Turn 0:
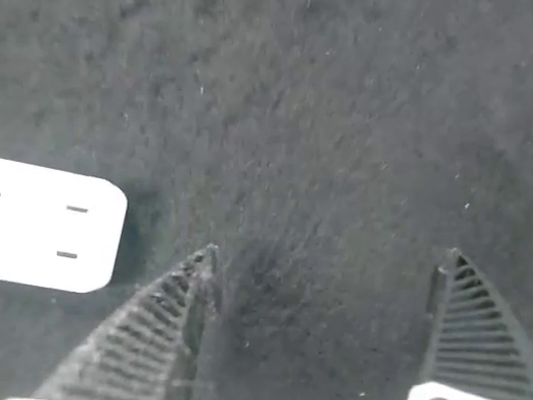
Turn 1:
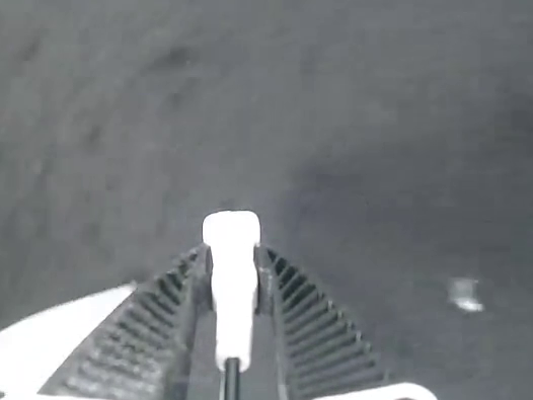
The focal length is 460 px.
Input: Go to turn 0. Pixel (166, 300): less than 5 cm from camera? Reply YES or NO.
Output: NO
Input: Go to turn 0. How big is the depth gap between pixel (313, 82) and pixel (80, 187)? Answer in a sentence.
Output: Seen from the camera, pixel (313, 82) lies further off than pixel (80, 187) by about 3.0 cm.
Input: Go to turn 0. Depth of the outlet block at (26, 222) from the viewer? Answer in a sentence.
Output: The image puts the outlet block at (26, 222) at a depth of 12.0 cm.
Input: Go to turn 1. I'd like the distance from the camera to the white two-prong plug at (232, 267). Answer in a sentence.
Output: The white two-prong plug at (232, 267) is at a depth of 12.4 cm.
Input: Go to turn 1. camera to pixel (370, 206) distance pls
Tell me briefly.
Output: The camera sees pixel (370, 206) at a depth of 15.8 cm.
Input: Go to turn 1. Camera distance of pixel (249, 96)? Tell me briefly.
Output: Looking through the camera, pixel (249, 96) is about 16.0 cm away.
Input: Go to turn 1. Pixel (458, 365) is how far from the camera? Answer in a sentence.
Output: As far as I can tell, pixel (458, 365) is 15.7 cm from the camera.
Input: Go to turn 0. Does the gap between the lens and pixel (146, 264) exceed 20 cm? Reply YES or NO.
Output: NO
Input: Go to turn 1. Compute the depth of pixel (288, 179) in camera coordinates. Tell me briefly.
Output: From the lens, pixel (288, 179) is about 16.0 cm away.
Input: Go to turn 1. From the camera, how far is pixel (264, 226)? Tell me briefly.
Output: The image puts pixel (264, 226) at a depth of 16.2 cm.
